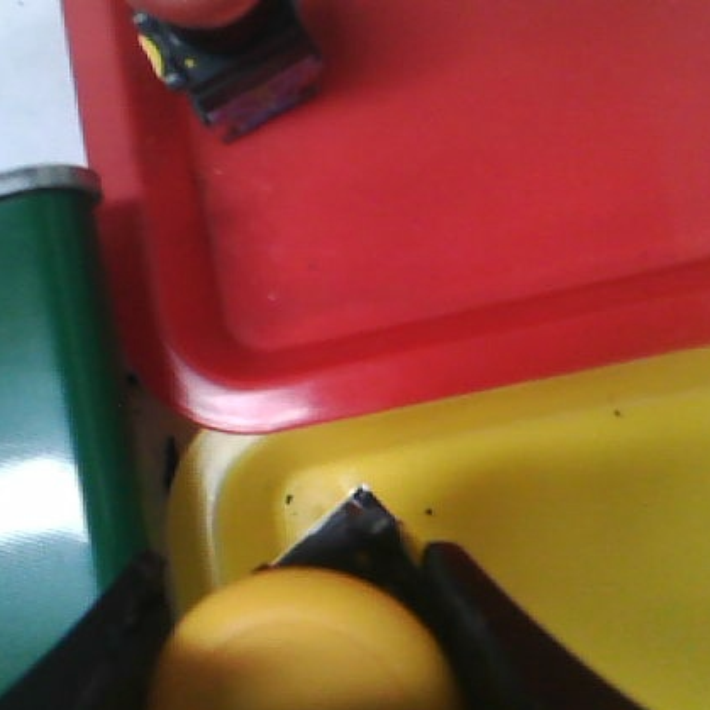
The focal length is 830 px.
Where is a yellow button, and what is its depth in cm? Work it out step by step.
Location: (304, 698)
Opposite edges: (151, 690), (456, 690)
Apparent span = 456 - 151 = 305 px
Real span ≈ 3.3 cm
Distance from the camera = focal length * real span / apparent span = 830 * 3.3 / 305 = 9.0 cm
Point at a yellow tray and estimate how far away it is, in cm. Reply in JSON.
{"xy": [646, 500], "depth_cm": 22.5}
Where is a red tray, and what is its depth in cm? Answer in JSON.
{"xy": [538, 187], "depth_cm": 23.2}
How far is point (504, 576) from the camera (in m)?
0.23
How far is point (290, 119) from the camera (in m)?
0.24
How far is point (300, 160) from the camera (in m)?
0.24
